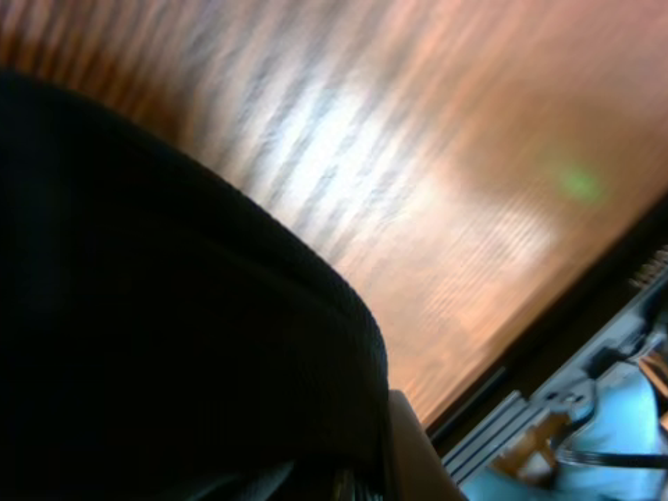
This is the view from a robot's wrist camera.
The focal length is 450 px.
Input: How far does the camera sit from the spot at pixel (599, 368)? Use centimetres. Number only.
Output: 21.5
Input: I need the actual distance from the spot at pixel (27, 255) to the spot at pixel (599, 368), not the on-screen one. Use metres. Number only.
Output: 0.236
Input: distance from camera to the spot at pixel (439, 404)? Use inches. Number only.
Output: 9.4
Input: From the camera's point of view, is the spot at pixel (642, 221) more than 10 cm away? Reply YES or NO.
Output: YES
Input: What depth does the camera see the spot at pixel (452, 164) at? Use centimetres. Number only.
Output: 14.5
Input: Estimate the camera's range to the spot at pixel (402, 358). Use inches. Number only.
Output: 8.0
